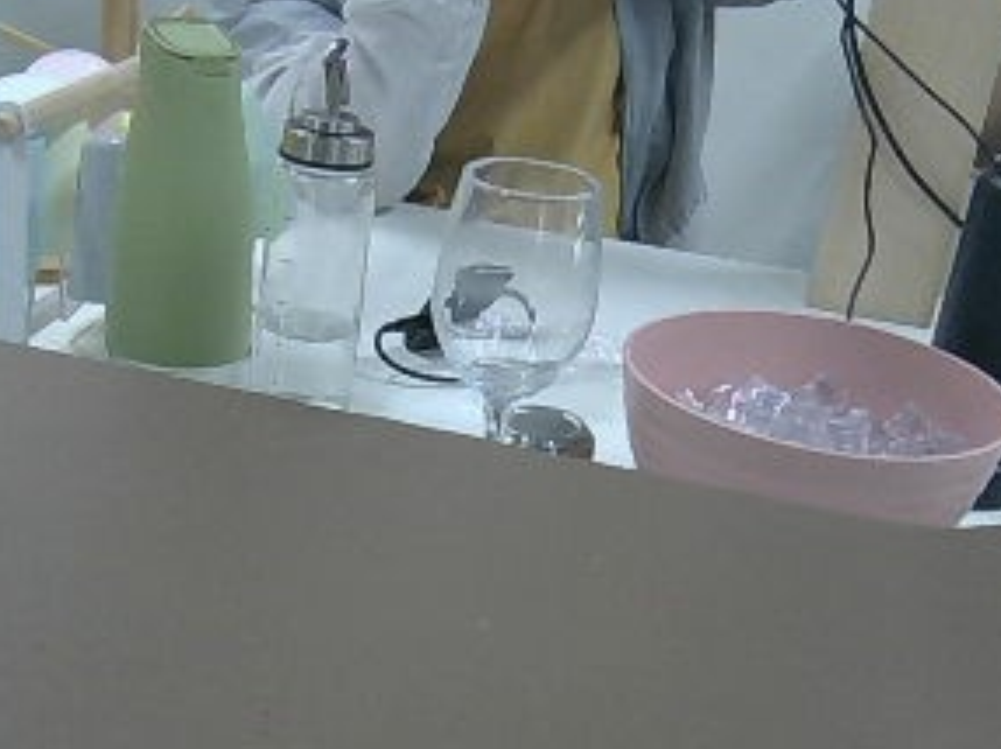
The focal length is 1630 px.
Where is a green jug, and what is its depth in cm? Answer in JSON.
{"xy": [180, 299], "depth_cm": 76.3}
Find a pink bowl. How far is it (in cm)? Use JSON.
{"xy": [694, 351], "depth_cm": 88.1}
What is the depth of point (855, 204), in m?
1.184
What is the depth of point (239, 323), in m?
0.791
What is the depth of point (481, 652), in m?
0.538
